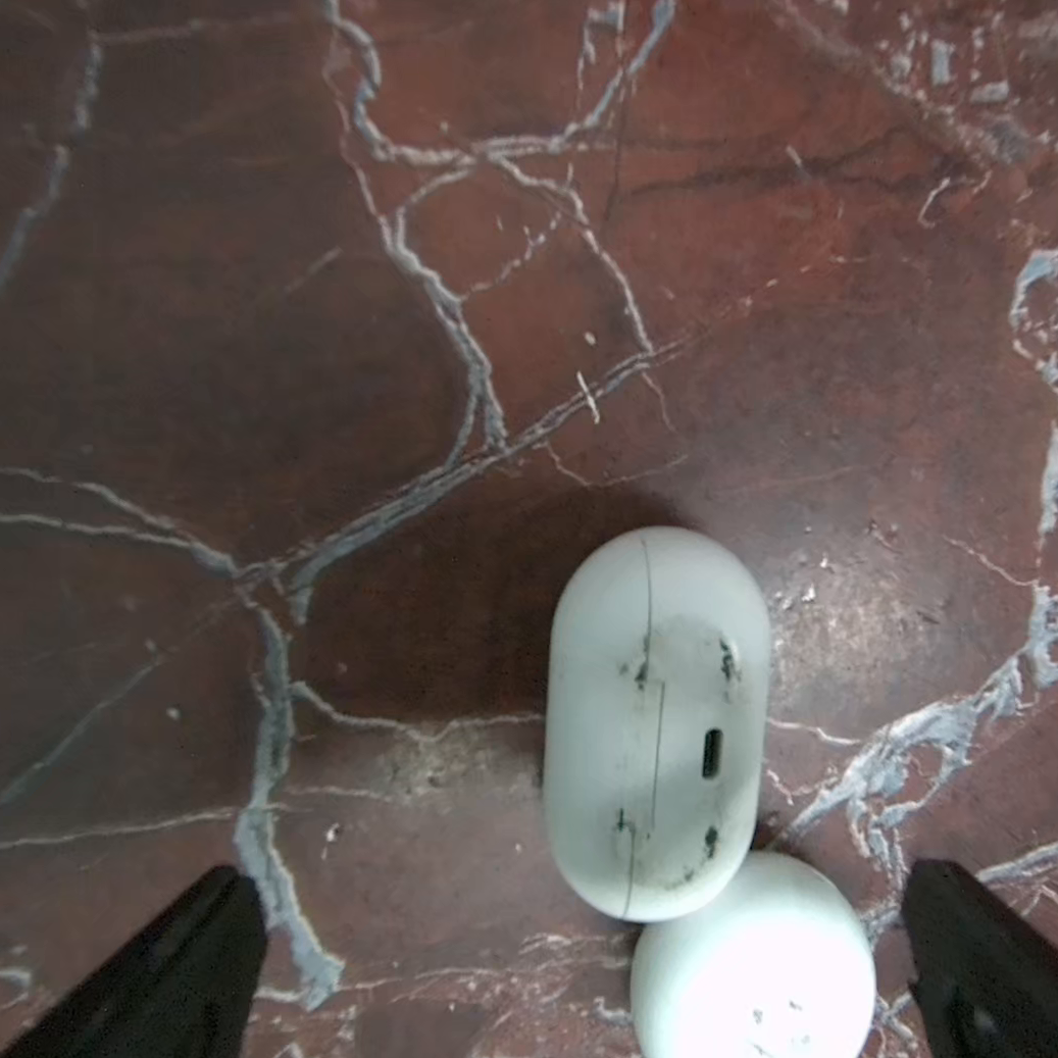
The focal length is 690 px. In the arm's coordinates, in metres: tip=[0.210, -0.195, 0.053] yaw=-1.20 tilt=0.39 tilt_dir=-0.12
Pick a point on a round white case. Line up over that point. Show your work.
Round white case: pixel (755, 984)
Where the gripper would land: (556, 798)
Error right in the image ≈ 0.037 m
Error up in the image ≈ -0.038 m
Image right, in the arm's axes = (cos(yaw), sin(yaw)) = (cos(-1.20), sin(-1.20)) = (0.362, -0.932)
Image up, in the arm's axes = (-sin(yaw), cos(yaw)) = (0.932, 0.362)
Move = error right × image right + error up × image up = 0.037 × (0.362, -0.932) + (-0.038) × (0.932, 0.362) = (-0.022, -0.048) m
Goal = tip + move = (0.210, -0.195) + (-0.022, -0.048) = (0.188, -0.243) m
Length of the move = √((-0.022)² + (-0.048)²) = 0.053 m
Lined up to begin with (within 0.02 m)? 0.053 ≥ 0.02, so no
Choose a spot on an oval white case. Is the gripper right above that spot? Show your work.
Oval white case: pixel (650, 721)
Where the gripper would land: (556, 798)
Error right in the image ≈ 0.015 m
Error up in the image ≈ 0.014 m
Image right, in the arm's axes = (cos(yaw), sin(yaw)) = (cos(-1.20), sin(-1.20)) = (0.362, -0.932)
Image up, in the arm's axes = (-sin(yaw), cos(yaw)) = (0.932, 0.362)
Move = error right × image right + error up × image up = 0.015 × (0.362, -0.932) + 0.014 × (0.932, 0.362) = (0.018, -0.009) m
Goal = tip + move = (0.210, -0.195) + (0.018, -0.009) = (0.228, -0.204) m
Length of the move = √(0.018² + (-0.009)²) = 0.02012 m
Lined up (within 0.02 m)? 0.02012 ≥ 0.02, so no
